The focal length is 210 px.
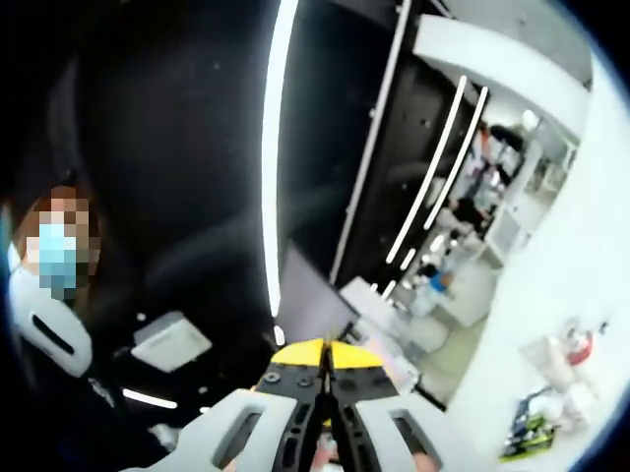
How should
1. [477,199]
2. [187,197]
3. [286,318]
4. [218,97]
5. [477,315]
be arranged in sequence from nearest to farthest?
[286,318] → [218,97] → [187,197] → [477,315] → [477,199]

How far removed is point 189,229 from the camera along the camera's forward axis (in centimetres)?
184.5

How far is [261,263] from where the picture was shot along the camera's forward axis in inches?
110.25

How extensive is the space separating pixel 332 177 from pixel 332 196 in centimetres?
32.2

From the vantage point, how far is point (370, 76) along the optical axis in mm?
2108

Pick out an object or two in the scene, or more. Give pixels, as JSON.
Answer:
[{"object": "green packet", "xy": [530, 433]}]

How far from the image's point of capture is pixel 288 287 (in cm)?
85.7

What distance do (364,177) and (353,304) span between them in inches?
109.96

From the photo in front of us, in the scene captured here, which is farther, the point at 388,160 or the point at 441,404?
the point at 388,160

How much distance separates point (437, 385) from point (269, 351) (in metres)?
3.47

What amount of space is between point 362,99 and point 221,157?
1971mm

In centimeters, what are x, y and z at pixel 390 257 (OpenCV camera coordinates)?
(165.2, 27.6, 535.7)

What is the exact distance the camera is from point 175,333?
5.950 feet

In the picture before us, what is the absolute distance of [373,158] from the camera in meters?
2.95

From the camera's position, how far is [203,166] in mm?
1634

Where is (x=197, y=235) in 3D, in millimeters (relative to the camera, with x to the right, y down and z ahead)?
(-1406, -121, 1942)

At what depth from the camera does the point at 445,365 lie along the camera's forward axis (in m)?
2.18
